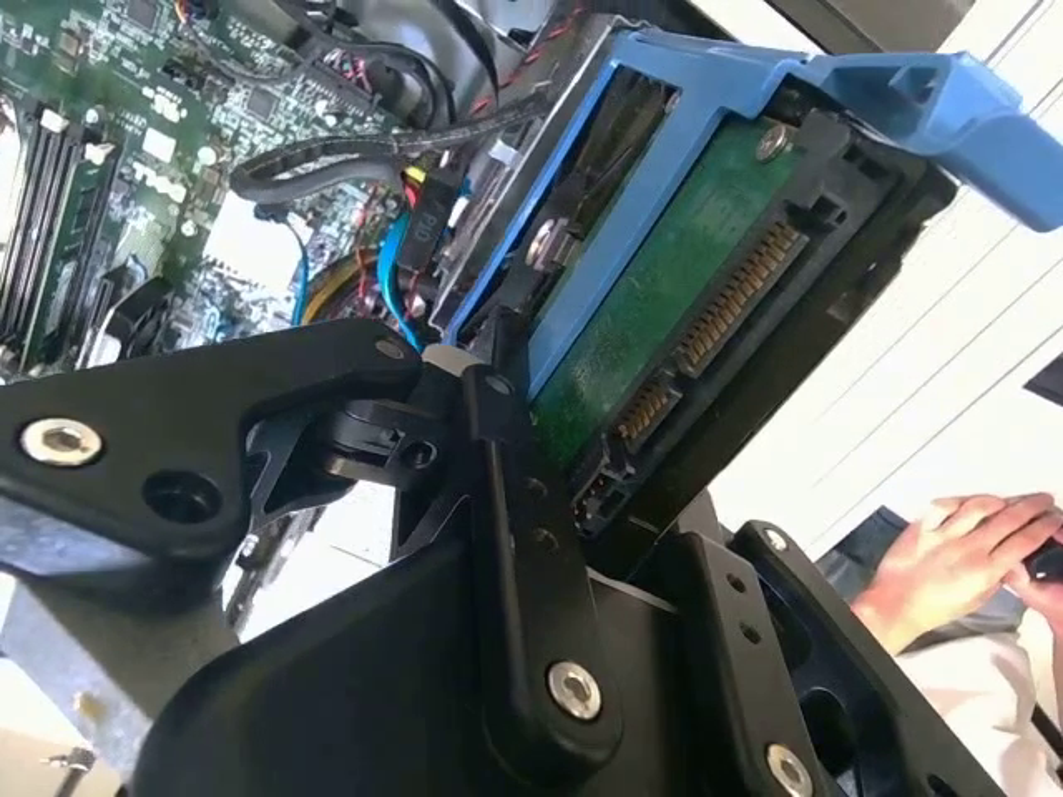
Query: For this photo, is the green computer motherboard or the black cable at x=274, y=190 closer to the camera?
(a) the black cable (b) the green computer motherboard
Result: (a)
